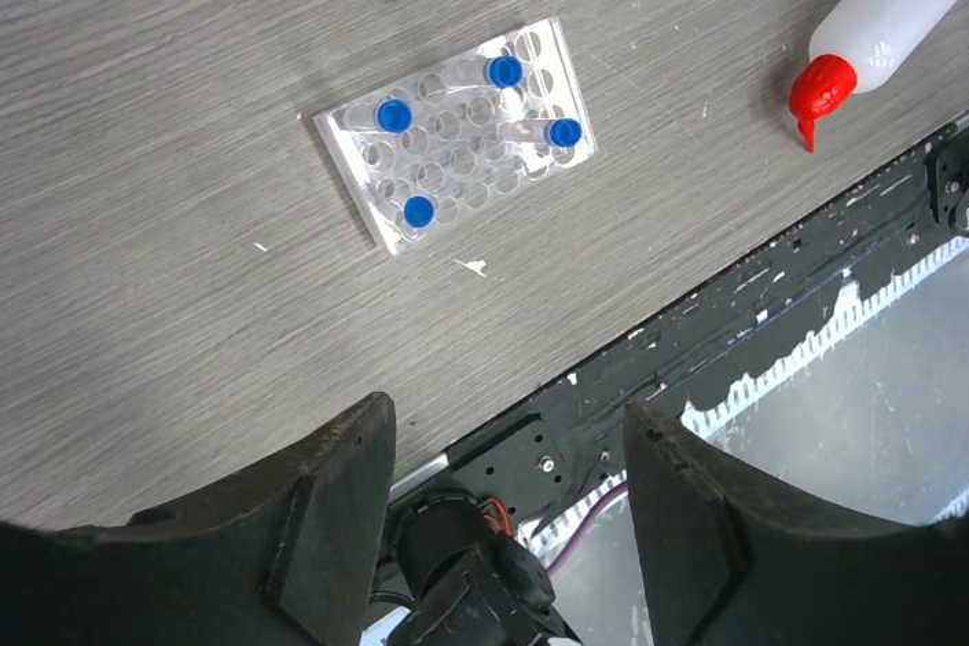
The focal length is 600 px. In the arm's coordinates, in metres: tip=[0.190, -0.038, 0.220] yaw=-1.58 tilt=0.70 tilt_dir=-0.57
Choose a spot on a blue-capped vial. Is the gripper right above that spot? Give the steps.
Blue-capped vial: pixel (377, 120)
Where the gripper would land: (359, 266)
Error right in the image ≈ -0.002 m
Error up in the image ≈ 0.074 m
Image right, in the arm's axes = (cos(yaw), sin(yaw)) = (cos(-1.58), sin(-1.58)) = (-0.009, -1.000)
Image up, in the arm's axes = (-sin(yaw), cos(yaw)) = (1.000, -0.009)
Move = error right × image right + error up × image up = -0.002 × (-0.009, -1.000) + 0.074 × (1.000, -0.009) = (0.074, 0.001) m
New position = tip + move = (0.190, -0.038) + (0.074, 0.001) = (0.264, -0.037) m
Length of the move = √(0.074² + 0.001²) = 0.074 m
Lined up (within 0.02 m)? 0.074 ≥ 0.02, so no
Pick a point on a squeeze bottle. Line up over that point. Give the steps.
Squeeze bottle: pixel (870, 33)
Where the gripper would land: (359, 266)
Error right in the image ≈ 0.327 m
Error up in the image ≈ 0.136 m
Image right, in the arm's axes = (cos(yaw), sin(yaw)) = (cos(-1.58), sin(-1.58)) = (-0.009, -1.000)
Image up, in the arm's axes = (-sin(yaw), cos(yaw)) = (1.000, -0.009)
Move = error right × image right + error up × image up = 0.327 × (-0.009, -1.000) + 0.136 × (1.000, -0.009) = (0.133, -0.328) m
New position = tip + move = (0.190, -0.038) + (0.133, -0.328) = (0.323, -0.366) m
Length of the move = √(0.133² + (-0.328)²) = 0.354 m
Already lined up (within 0.02 m)? 0.354 ≥ 0.02, so no
